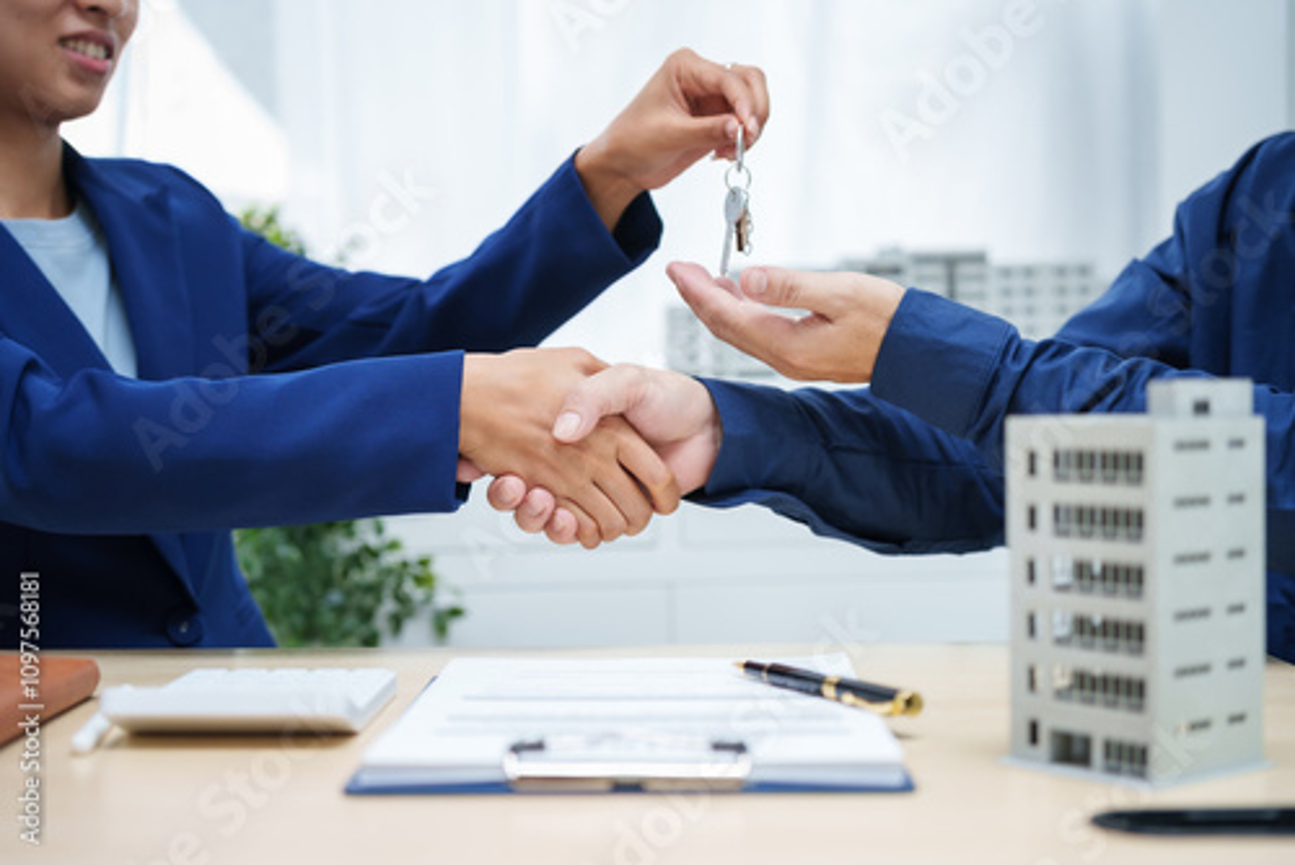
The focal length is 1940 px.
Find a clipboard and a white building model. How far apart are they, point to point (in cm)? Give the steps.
Clipboard: at (625, 734), depth ≈ 83.3 cm
White building model: at (1138, 586), depth ≈ 78.2 cm
Difference across the image ≈ 21.8 cm
Depth difference = 83.3 - 78.2 = 5.1 cm
Distance = sqrt(difference across the image^2 + depth difference^2) = sqrt(21.8^2 + 5.1^2) = 22.4 cm
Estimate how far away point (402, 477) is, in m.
1.064
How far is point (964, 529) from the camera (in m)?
1.218
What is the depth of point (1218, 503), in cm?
79.5
